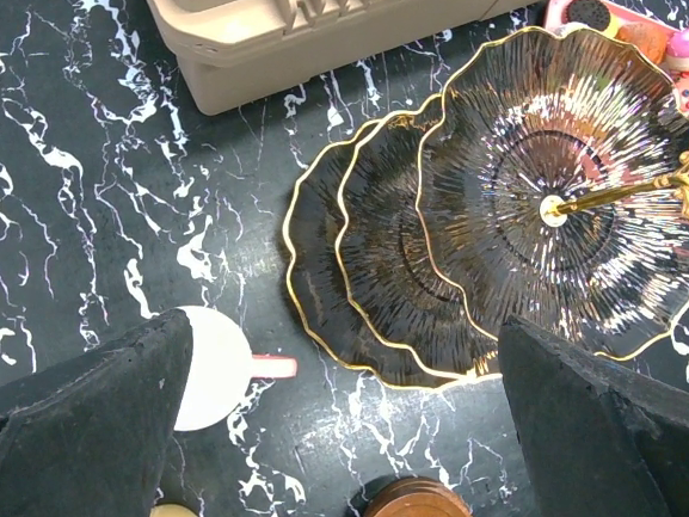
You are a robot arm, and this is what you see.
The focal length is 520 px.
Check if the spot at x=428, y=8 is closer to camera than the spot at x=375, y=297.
No
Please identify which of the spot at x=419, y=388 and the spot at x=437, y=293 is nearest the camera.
spot at x=437, y=293
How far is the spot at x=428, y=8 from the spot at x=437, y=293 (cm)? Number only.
24.8
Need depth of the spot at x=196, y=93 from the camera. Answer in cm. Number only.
42.1
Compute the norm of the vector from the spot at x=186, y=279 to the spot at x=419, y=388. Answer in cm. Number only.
23.5
